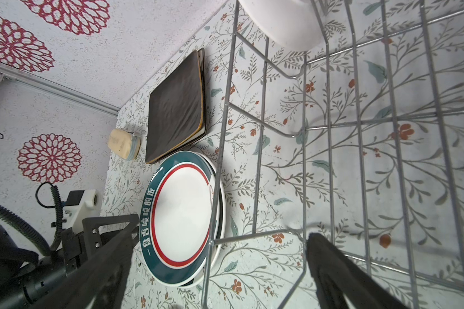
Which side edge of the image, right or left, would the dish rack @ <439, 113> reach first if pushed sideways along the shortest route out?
Right
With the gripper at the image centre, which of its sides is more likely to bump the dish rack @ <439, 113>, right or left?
Right
